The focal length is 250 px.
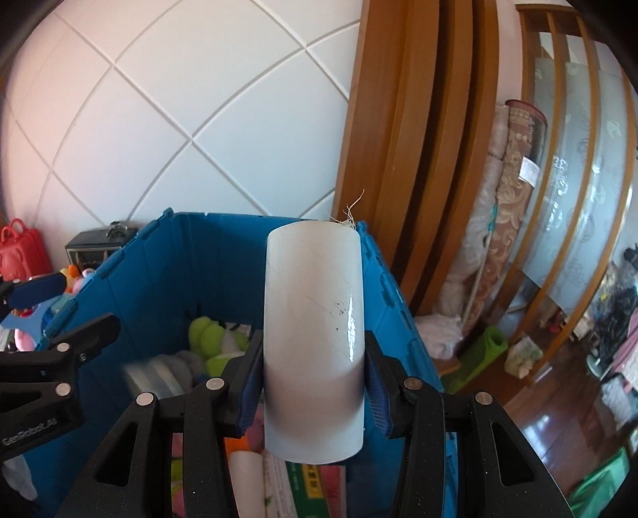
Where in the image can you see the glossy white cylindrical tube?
(315, 339)

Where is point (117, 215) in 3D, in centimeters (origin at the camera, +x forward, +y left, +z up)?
(59.4, 63.8, 18.3)

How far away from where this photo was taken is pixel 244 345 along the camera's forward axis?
47.4 centimetres

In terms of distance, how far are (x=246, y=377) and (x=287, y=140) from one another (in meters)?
0.68

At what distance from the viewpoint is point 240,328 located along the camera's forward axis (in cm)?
55.3

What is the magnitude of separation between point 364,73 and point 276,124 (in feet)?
0.92

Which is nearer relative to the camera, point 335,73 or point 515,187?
point 335,73

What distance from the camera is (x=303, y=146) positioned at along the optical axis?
0.64m

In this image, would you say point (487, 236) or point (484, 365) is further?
point (484, 365)

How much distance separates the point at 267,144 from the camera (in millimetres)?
616

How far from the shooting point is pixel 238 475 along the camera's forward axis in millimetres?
203

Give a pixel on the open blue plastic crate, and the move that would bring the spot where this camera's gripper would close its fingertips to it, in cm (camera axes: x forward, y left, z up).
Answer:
[160,279], offset (24.8, 27.6, 2.3)

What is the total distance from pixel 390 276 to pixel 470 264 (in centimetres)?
68.3

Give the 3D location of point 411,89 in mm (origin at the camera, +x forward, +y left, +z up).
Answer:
(465, -245, 464)

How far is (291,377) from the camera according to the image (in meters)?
0.09

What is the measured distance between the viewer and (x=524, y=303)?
1.10 m

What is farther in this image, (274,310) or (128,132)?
(128,132)

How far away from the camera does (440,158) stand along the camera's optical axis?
583mm

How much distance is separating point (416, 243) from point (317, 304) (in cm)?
72.3
